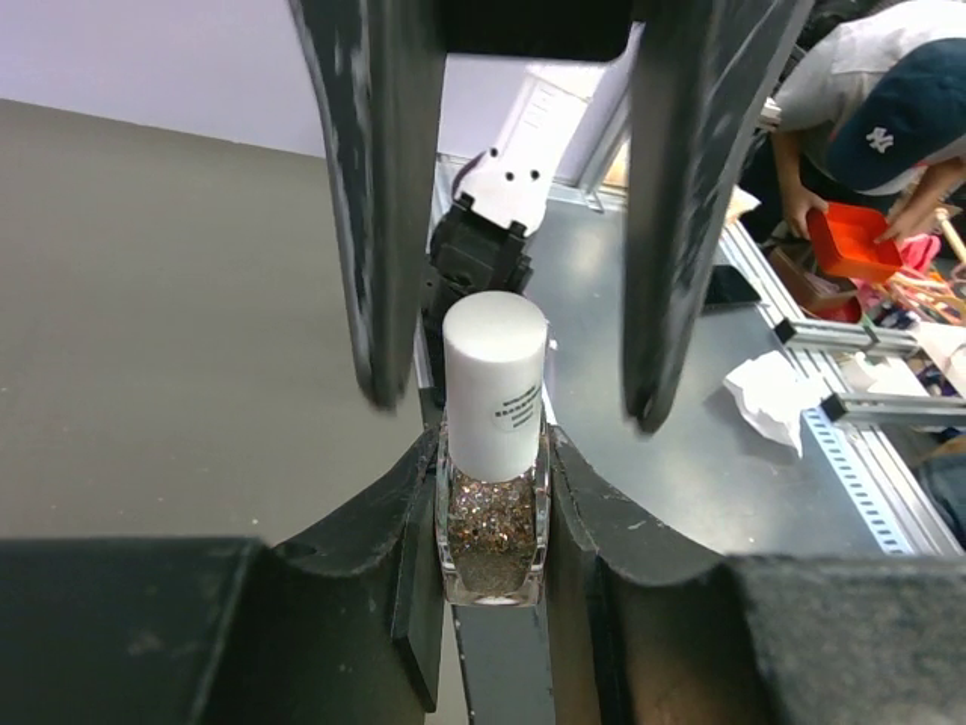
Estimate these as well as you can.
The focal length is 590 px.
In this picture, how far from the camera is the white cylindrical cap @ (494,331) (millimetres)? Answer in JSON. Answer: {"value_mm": 84}
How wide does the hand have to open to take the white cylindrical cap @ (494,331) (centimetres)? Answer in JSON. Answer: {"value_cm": 1.4}
